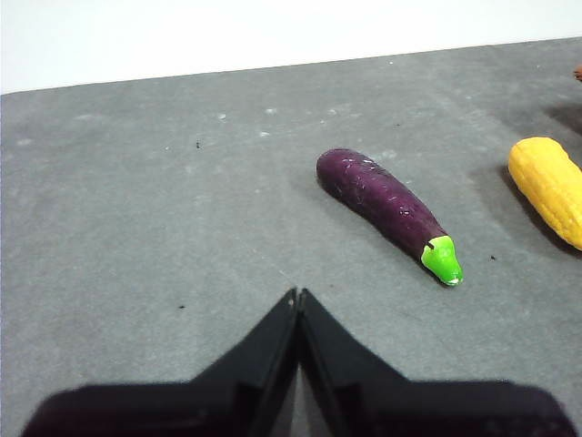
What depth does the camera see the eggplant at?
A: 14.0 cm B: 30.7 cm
B: 30.7 cm

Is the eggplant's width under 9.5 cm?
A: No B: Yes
B: Yes

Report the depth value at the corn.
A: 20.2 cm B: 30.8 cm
B: 30.8 cm

